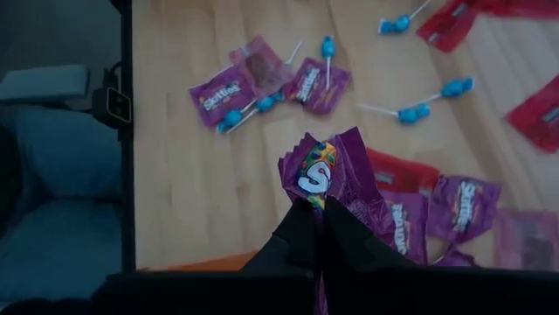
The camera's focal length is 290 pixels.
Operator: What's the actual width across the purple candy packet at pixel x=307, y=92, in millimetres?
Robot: 72
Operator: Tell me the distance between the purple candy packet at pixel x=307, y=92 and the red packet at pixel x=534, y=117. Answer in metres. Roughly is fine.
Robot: 0.28
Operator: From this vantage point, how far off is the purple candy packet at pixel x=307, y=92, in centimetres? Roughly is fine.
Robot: 39
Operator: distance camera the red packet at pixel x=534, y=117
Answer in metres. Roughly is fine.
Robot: 0.34
